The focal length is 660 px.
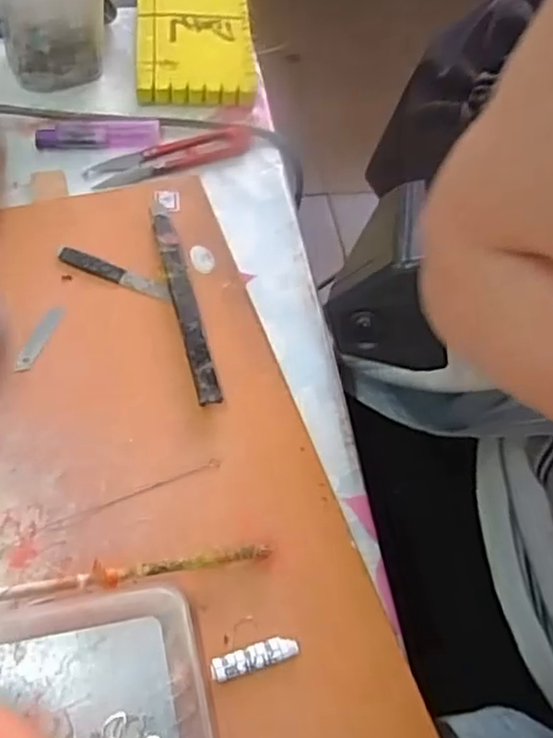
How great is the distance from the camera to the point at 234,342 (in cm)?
34.5

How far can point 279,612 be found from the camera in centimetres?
28.7

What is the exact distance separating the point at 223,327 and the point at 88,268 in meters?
0.084

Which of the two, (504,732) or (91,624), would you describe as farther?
(504,732)

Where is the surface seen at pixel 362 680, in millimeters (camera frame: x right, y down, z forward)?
(33, 126, 278)

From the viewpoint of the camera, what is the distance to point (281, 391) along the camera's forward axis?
0.337 m

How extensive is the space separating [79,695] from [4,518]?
0.268ft

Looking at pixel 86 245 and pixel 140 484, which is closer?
pixel 140 484

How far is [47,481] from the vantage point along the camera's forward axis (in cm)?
29.6

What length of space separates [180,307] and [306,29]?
5.114ft

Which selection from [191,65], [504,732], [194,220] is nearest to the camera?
[504,732]

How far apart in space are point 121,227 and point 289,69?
4.430 ft

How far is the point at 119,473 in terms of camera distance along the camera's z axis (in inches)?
12.01

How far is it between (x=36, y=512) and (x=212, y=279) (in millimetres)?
158

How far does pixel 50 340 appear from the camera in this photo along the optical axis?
0.334m

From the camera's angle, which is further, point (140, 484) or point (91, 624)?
point (140, 484)

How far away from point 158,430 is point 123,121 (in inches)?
8.38

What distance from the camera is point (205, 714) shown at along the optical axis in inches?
10.28

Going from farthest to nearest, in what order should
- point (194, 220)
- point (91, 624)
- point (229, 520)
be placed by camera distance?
point (194, 220) → point (229, 520) → point (91, 624)

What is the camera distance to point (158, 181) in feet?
1.317

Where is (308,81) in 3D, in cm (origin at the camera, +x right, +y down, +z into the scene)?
(6.3, -66.7, 155.8)

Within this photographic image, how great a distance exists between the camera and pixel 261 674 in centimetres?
27.2

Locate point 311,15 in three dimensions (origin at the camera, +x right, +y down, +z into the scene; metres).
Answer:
(0.075, -0.895, 1.697)
